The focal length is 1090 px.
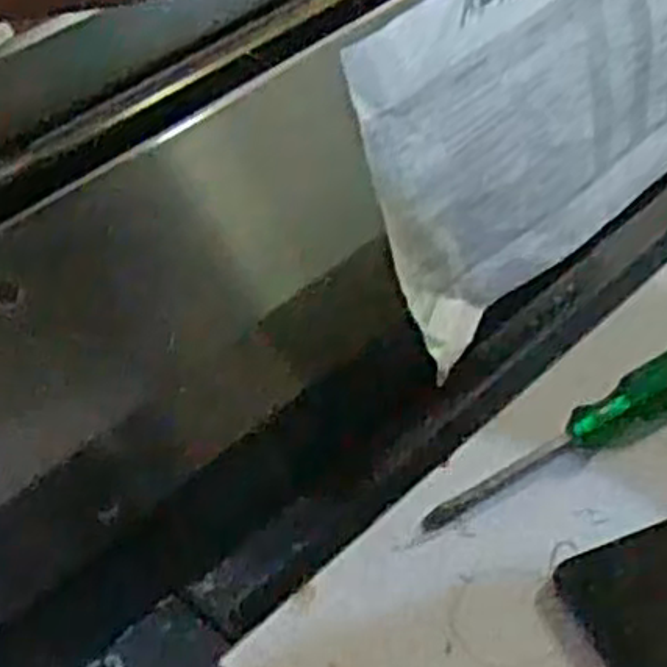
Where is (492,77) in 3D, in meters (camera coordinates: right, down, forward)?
(0.086, -0.139, 0.601)

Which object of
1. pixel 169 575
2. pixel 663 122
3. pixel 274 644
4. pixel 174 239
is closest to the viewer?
pixel 274 644

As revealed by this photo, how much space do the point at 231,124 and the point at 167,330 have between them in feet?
0.324

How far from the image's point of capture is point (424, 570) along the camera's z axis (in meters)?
0.463

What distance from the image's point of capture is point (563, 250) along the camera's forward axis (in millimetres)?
708

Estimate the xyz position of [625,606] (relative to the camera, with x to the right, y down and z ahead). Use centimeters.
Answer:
(11.9, 11.1, 44.1)

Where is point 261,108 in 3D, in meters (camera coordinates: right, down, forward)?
(-0.032, -0.100, 0.491)

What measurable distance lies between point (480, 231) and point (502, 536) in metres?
0.217

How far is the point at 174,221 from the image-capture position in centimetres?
48.4

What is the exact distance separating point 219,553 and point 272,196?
0.751ft

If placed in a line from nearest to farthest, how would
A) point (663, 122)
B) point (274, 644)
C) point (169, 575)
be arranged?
point (274, 644)
point (169, 575)
point (663, 122)

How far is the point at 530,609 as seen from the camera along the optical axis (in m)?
0.444

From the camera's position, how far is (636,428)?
50.5cm

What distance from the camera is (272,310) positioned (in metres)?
0.538

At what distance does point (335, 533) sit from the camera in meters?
0.649

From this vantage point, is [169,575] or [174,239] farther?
[169,575]

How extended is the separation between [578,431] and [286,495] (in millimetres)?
218

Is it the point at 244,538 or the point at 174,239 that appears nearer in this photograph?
the point at 174,239

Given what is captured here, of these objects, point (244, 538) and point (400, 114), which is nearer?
point (400, 114)

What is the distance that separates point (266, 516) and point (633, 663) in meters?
0.273

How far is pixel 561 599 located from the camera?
444 millimetres

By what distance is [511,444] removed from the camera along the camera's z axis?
0.511 meters

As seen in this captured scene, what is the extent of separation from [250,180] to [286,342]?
9.0cm
